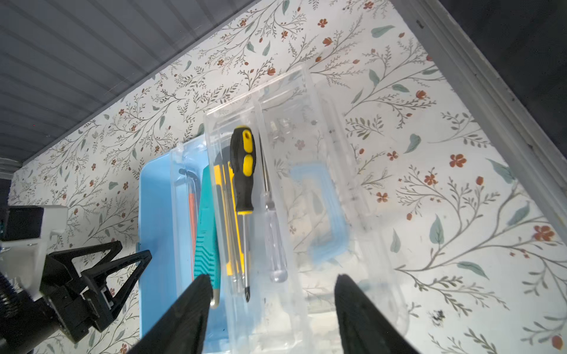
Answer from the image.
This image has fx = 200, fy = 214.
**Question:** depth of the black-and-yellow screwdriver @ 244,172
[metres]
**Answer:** 0.236 m, roughly.

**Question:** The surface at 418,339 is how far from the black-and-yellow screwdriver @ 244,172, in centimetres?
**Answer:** About 26.0 cm.

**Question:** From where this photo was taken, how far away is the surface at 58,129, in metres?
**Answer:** Looks like 0.610 m.

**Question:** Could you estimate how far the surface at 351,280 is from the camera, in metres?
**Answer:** It's 0.084 m away.

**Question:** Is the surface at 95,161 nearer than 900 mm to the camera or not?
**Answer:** Yes

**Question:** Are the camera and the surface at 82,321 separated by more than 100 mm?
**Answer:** Yes

